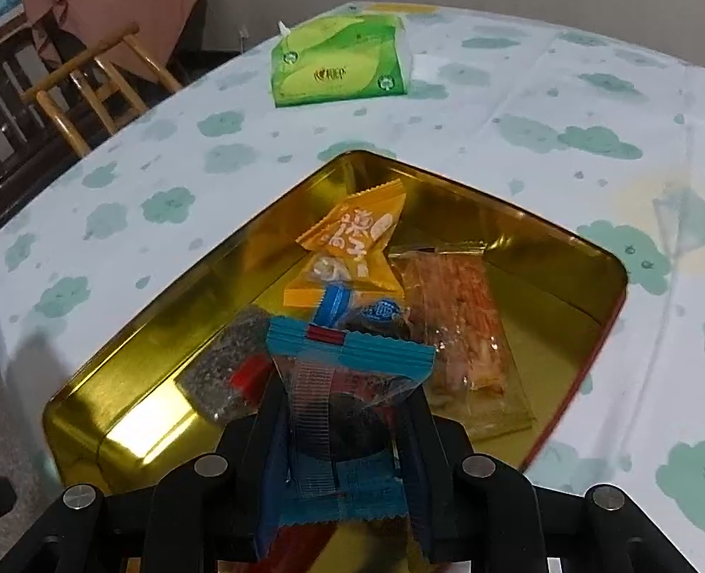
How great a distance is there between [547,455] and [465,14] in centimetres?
59.4

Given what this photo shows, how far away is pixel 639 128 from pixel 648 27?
2.902 ft

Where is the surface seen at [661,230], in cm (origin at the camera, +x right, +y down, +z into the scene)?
(20.0, -3.4, 23.1)

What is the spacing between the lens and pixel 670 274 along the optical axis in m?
0.211

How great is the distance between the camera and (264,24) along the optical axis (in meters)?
1.819

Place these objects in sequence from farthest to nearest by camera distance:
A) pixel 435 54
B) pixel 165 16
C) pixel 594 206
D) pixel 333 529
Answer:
pixel 165 16, pixel 435 54, pixel 594 206, pixel 333 529

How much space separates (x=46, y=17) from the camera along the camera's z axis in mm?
1436

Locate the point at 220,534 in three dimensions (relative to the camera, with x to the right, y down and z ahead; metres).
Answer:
(-0.023, 0.044, 0.066)

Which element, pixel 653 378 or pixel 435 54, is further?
pixel 435 54

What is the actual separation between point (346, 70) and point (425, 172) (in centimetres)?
20.9

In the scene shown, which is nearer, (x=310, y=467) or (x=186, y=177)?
(x=310, y=467)

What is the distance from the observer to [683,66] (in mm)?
362

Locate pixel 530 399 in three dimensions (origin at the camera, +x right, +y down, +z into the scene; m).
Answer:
(0.083, 0.053, 0.189)

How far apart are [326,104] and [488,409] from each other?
1.101 feet

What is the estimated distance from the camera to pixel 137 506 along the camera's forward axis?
0.071 m

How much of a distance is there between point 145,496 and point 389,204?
0.196 metres

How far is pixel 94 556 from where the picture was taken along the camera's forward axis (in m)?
0.054

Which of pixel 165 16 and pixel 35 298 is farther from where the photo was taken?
pixel 165 16

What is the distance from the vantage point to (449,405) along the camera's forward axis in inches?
7.15

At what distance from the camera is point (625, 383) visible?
0.593 ft

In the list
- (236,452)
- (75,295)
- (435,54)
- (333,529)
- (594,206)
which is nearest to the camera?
(236,452)

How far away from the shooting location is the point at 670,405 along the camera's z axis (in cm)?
16.7

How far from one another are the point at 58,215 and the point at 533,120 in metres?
0.485
